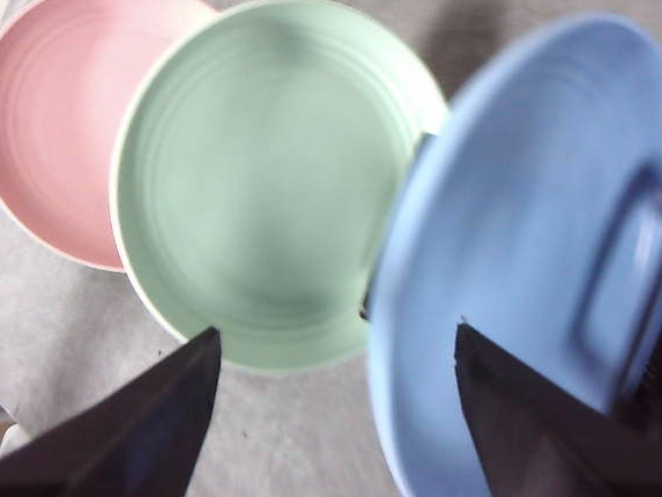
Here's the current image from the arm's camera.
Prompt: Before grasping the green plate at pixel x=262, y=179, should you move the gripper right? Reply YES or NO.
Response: NO

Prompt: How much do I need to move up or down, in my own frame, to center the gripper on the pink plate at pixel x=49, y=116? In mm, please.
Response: up: 7

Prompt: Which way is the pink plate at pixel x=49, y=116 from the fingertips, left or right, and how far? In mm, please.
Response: left: 199

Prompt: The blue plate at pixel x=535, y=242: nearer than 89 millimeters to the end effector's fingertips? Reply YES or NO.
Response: NO

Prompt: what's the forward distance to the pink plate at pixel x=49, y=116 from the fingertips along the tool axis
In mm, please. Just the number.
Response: 261

